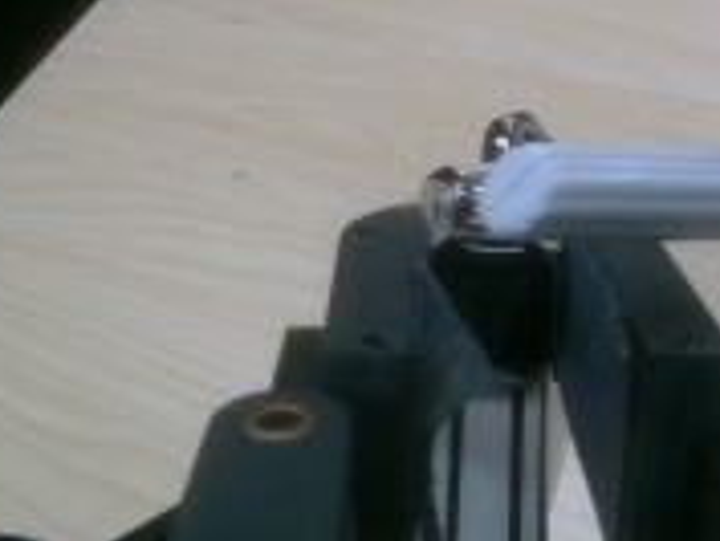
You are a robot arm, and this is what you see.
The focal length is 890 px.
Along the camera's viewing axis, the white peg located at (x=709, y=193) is 57 millimetres out.
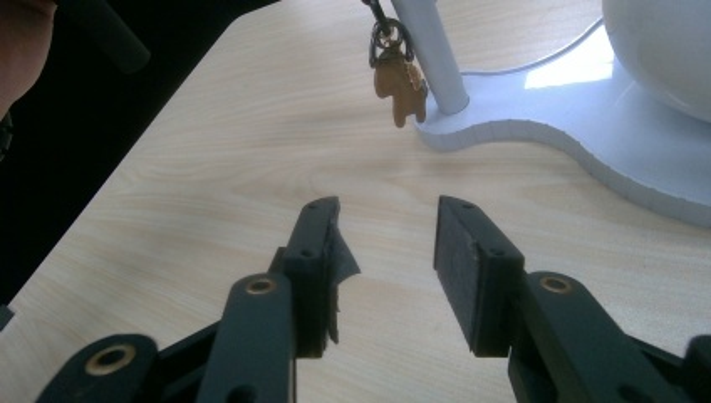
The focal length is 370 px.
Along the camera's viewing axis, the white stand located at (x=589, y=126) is 177 millimetres out.
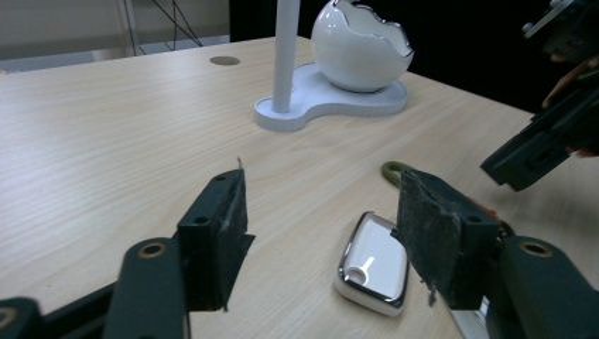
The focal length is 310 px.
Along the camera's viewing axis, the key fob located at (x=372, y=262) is 188 millimetres out.
